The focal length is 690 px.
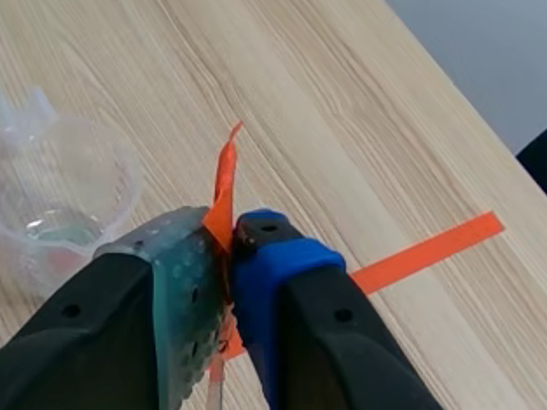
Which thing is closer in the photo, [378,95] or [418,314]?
[418,314]

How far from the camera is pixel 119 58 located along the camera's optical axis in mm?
568

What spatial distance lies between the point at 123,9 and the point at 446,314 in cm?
37.3

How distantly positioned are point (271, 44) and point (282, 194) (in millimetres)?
161

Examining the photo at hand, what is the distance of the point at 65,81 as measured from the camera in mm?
543

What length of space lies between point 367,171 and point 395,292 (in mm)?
110

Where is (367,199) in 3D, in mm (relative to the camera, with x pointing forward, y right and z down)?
(548, 76, -4)

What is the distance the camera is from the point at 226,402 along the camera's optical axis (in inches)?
17.00

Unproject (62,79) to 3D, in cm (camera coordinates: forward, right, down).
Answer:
(54.3, -16.5, -9.9)

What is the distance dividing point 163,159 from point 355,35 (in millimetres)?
242

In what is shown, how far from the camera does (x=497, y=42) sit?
107.7 cm

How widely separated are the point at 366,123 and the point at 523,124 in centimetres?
72.3

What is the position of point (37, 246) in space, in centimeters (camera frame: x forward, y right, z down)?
(37.3, -12.7, 2.3)

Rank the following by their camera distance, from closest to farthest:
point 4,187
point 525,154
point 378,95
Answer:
point 4,187, point 378,95, point 525,154

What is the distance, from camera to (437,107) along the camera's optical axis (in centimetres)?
62.4

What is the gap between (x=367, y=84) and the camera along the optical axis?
0.62m

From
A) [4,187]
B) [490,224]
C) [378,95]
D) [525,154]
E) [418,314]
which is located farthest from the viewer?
[525,154]

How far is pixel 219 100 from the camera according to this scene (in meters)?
0.57

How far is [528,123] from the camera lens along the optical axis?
47.64 inches

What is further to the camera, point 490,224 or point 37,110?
point 490,224

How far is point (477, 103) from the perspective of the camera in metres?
1.19

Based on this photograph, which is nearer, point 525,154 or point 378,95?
point 378,95

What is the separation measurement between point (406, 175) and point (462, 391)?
185 millimetres
